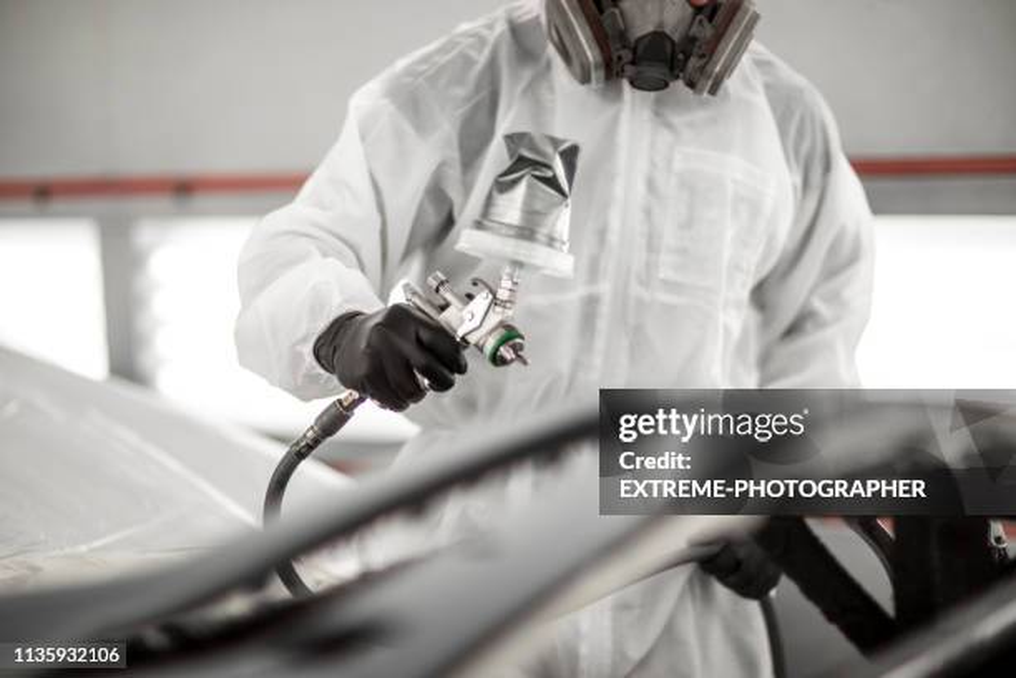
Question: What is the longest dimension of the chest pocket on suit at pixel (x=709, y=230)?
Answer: Looks like 13.1 centimetres.

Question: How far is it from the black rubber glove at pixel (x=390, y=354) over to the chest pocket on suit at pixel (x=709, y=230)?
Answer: roughly 31.2 centimetres

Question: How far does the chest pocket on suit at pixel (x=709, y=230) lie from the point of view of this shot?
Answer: I'd say 117.8 centimetres.

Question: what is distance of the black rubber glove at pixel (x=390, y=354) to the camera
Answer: Depth: 105.2 centimetres.

